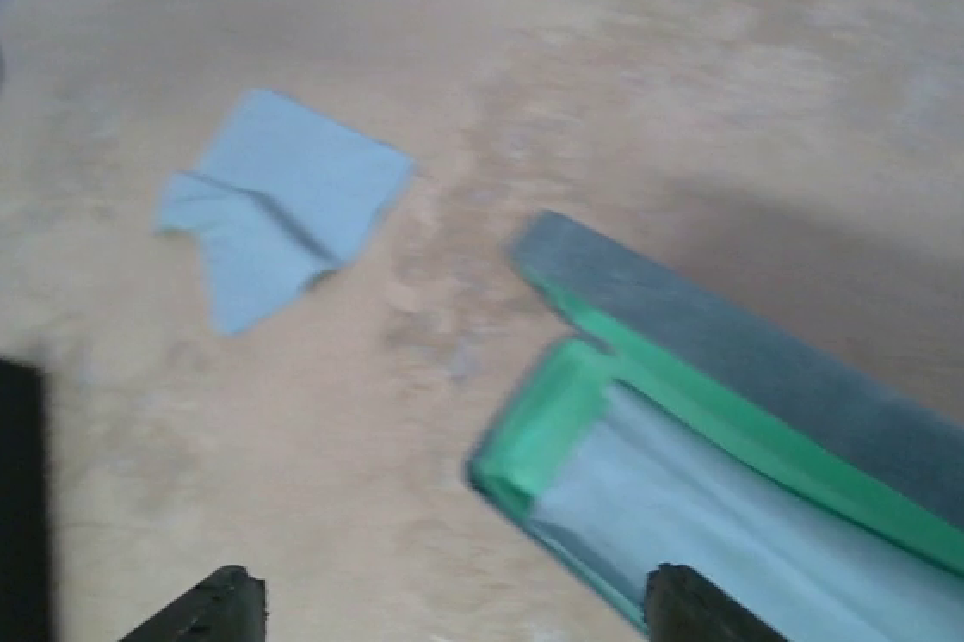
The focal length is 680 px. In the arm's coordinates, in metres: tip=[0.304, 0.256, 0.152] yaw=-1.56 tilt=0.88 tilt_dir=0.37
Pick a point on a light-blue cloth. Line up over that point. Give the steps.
Light-blue cloth: at (284, 200)
Going straight down, the gripper lands at: (624, 613)
Error right in the picture: about -0.152 m
Error up in the picture: about 0.194 m
Picture right, in the arm's axes = (cos(yaw), sin(yaw)) = (cos(-1.56), sin(-1.56)) = (0.011, -1.000)
Picture up, in the arm's axes = (-sin(yaw), cos(yaw)) = (1.000, 0.011)
Move = error right * picture right + error up * picture up = -0.152 * (0.011, -1.000) + 0.194 * (1.000, 0.011) = (0.192, 0.154) m
New position = tip + move = (0.304, 0.256) + (0.192, 0.154) = (0.496, 0.410) m
Distance to move = sqrt(0.192^2 + 0.154^2) = 0.246 m
Lined up before moving (within 0.02 m)? 0.246 >= 0.02, so no
